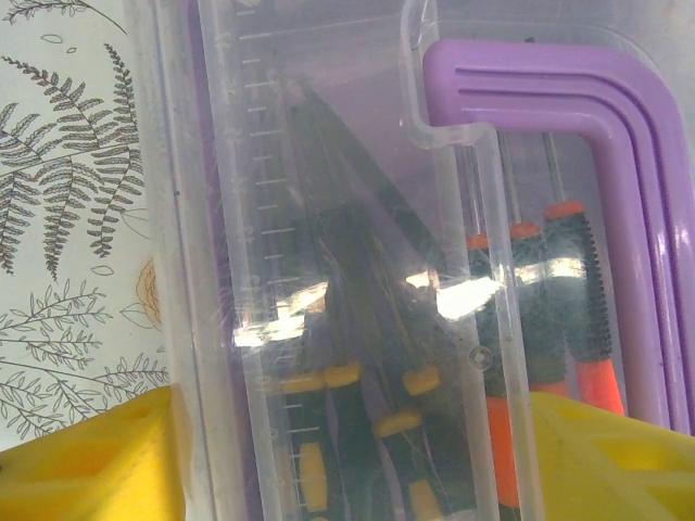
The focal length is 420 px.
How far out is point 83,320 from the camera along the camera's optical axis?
0.632 feet

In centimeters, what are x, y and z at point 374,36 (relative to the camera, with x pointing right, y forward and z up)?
(0.8, 14.0, 7.5)

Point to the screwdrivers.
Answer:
(560, 282)

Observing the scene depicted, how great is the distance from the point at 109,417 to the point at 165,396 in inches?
0.43

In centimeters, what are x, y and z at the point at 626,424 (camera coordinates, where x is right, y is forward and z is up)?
(4.8, 7.4, -2.9)

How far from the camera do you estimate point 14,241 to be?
0.188 m

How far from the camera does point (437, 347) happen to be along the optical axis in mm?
99

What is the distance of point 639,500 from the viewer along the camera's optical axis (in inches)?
2.26

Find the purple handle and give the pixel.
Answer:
[619,163]

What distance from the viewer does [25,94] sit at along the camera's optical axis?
7.51 inches

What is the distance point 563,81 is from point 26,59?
22.5cm

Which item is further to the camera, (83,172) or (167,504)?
(83,172)

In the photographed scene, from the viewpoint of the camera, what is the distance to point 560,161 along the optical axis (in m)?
0.139

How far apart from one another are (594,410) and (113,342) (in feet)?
0.640

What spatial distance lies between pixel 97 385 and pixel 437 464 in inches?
6.66

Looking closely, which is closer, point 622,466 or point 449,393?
point 622,466

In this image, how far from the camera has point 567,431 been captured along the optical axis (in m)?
0.076

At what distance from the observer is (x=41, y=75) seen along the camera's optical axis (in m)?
0.192
